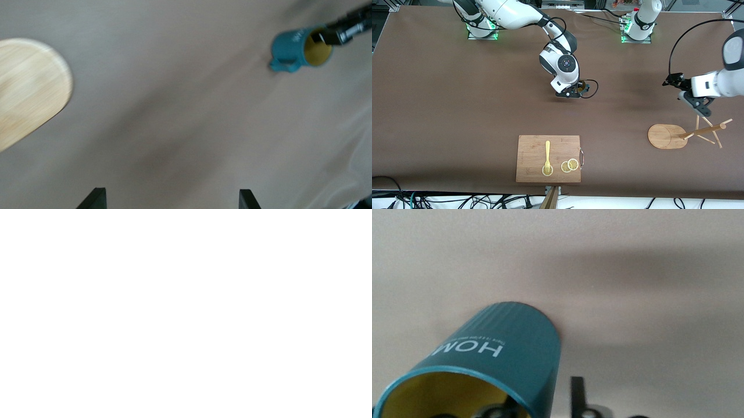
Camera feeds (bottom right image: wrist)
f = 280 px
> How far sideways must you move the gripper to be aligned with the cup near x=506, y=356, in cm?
2.1 centimeters to the left.
